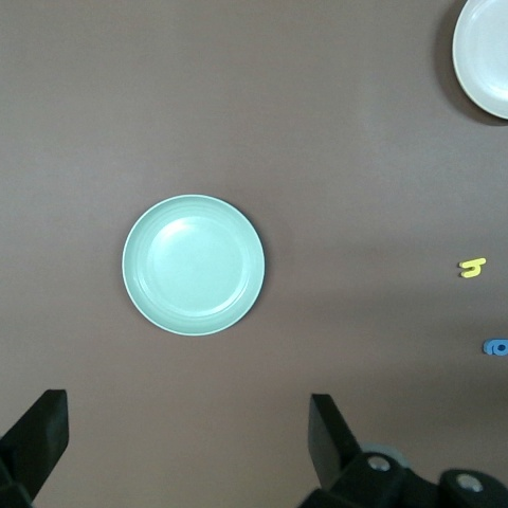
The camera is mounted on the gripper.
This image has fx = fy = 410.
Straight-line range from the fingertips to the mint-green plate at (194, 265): 44 cm.
